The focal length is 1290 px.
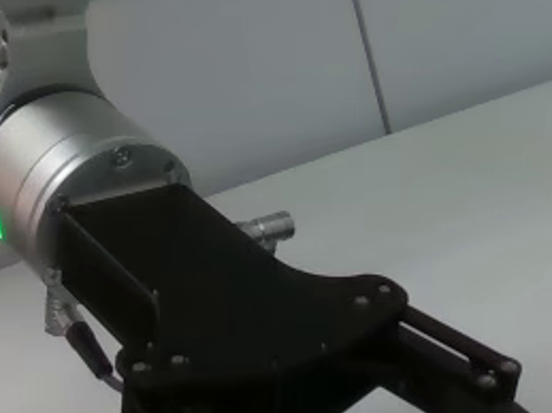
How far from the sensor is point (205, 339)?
14.10 inches

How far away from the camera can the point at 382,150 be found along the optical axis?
88.8 cm

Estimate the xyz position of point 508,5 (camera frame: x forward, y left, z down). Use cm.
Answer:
(92.3, -16.8, -14.6)

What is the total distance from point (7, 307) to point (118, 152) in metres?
0.39

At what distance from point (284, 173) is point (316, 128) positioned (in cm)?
4.5

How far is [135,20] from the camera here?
2.839 feet

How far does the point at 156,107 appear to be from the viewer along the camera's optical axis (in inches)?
35.00

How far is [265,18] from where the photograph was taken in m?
0.89

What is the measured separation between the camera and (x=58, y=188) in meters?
0.43

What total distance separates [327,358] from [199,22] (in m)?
0.55

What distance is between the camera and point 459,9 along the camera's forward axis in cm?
91.6

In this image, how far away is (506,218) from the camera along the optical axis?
724 mm

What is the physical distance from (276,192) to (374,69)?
12.5 cm

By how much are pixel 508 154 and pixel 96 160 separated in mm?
430

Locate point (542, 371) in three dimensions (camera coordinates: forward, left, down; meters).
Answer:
(0.564, -0.115, 0.071)

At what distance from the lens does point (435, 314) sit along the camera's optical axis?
2.100ft

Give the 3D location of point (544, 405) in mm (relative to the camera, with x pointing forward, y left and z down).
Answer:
(540, -111, 82)

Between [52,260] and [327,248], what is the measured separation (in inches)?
13.24
